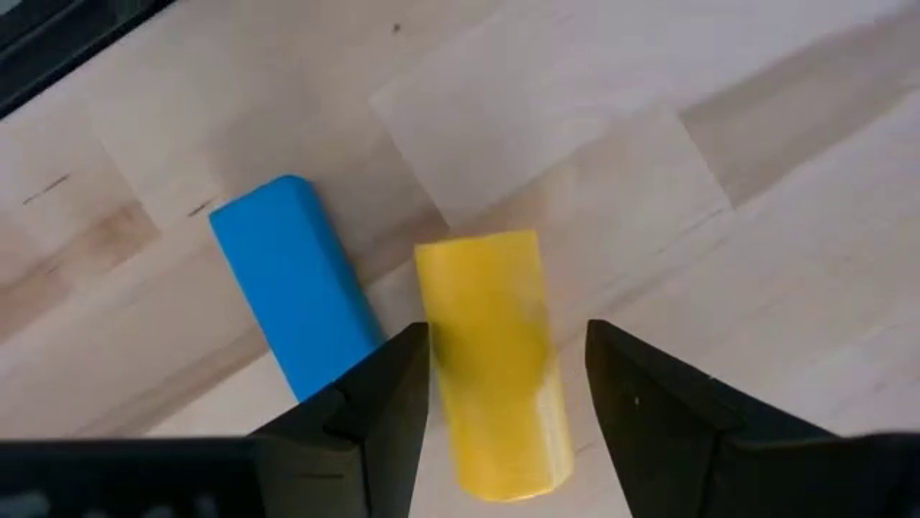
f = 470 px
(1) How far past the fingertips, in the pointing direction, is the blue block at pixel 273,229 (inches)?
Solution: 0.5
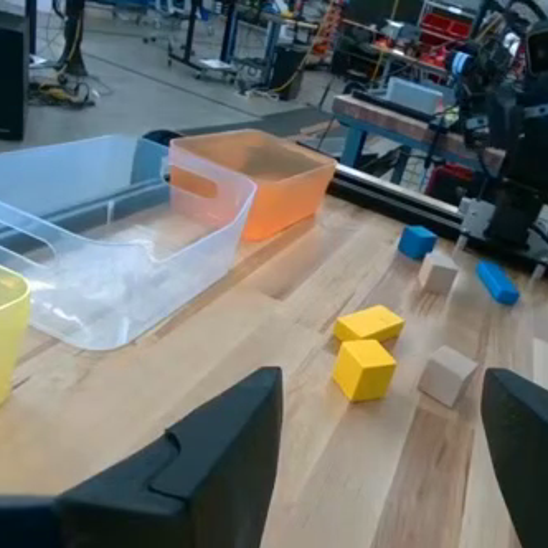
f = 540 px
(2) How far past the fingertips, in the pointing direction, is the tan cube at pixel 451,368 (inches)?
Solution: 9.9
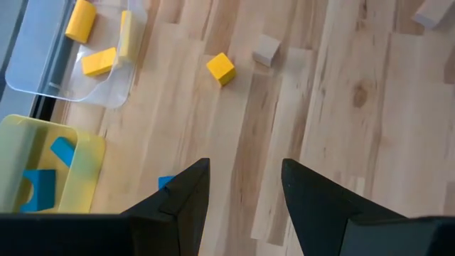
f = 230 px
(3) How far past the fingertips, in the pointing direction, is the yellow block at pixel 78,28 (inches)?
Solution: 12.0
